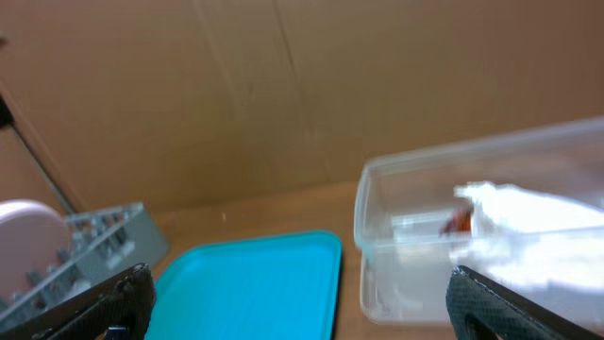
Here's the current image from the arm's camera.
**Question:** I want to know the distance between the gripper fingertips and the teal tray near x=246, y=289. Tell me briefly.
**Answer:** 37.4 centimetres.

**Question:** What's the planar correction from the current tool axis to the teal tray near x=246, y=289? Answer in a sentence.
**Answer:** It's 7.6 centimetres left and 26.6 centimetres down in the gripper's frame.

